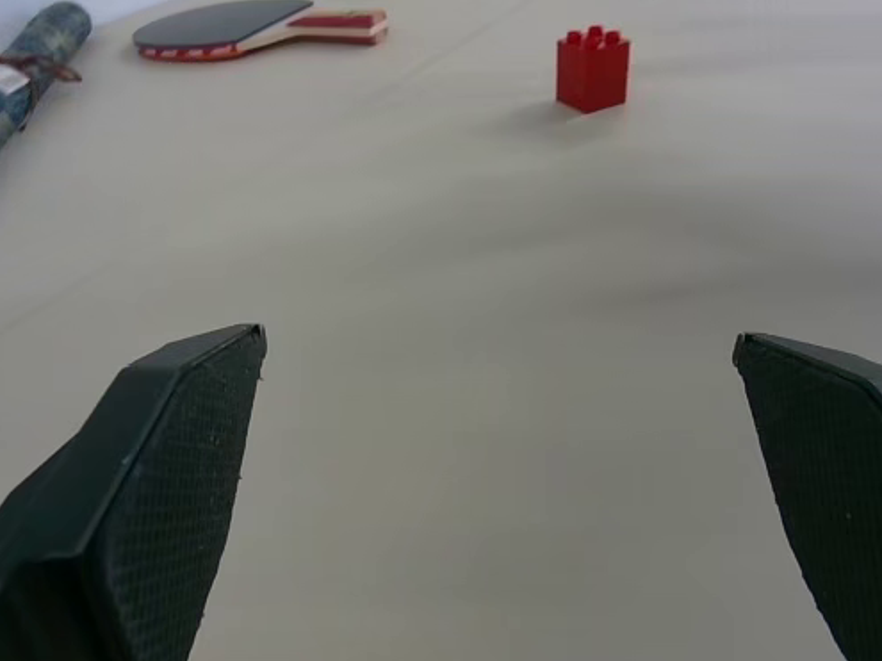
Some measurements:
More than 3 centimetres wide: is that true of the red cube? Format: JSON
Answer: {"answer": true}
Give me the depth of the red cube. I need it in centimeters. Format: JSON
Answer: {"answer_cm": 40.5}
